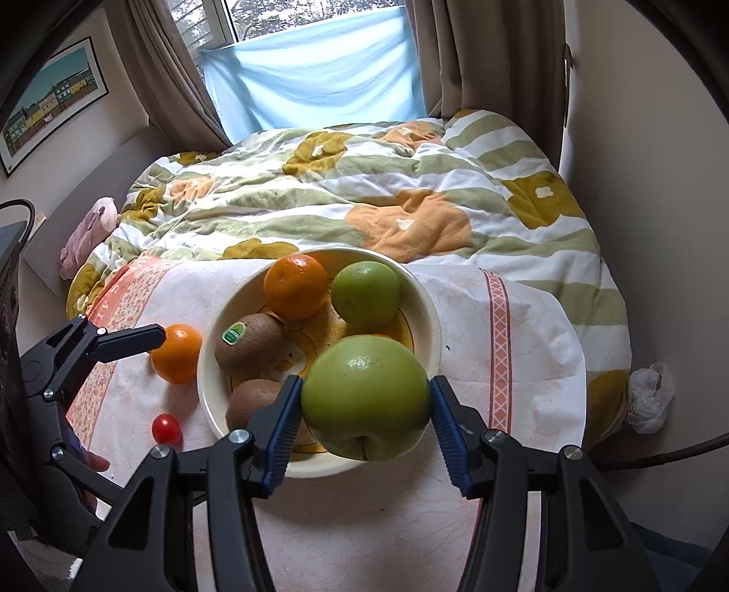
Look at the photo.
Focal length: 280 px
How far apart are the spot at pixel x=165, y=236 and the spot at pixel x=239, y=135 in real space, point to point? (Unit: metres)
0.891 m

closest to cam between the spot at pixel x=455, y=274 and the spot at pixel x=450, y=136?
the spot at pixel x=455, y=274

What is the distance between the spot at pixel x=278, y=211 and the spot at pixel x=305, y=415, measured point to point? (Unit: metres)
0.698 m

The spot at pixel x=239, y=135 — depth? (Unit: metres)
1.281 m

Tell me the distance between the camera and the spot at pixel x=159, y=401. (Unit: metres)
0.229 m

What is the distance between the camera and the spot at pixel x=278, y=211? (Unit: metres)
0.693 m

